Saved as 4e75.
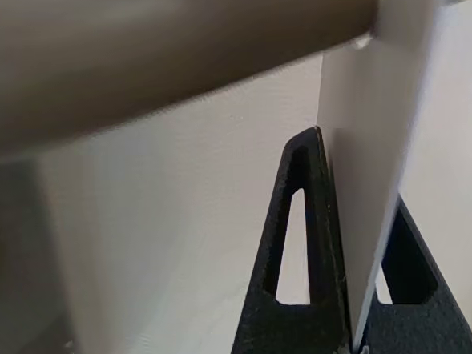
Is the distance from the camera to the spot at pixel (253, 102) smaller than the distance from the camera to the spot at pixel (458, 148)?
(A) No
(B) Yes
B
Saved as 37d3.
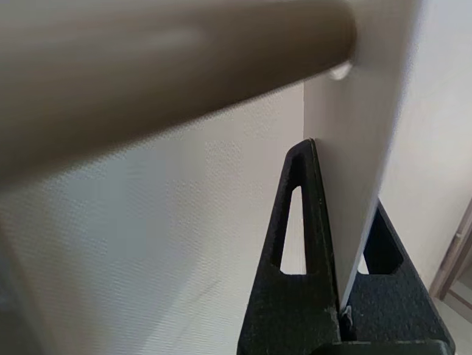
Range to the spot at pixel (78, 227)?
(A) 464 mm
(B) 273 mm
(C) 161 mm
C
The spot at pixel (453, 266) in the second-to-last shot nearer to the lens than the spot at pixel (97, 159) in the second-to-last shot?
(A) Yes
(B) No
B
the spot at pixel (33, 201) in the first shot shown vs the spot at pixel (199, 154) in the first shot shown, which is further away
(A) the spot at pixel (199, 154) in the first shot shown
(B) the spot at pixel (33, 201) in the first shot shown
A
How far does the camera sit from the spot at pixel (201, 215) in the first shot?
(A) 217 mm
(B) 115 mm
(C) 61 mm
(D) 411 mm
A
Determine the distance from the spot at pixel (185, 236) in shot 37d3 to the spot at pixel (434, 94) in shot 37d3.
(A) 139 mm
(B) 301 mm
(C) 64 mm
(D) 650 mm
B
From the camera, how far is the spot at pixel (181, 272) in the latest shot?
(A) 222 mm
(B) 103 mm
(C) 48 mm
A
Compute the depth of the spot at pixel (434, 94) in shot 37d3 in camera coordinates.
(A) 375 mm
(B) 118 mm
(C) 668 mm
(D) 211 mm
A
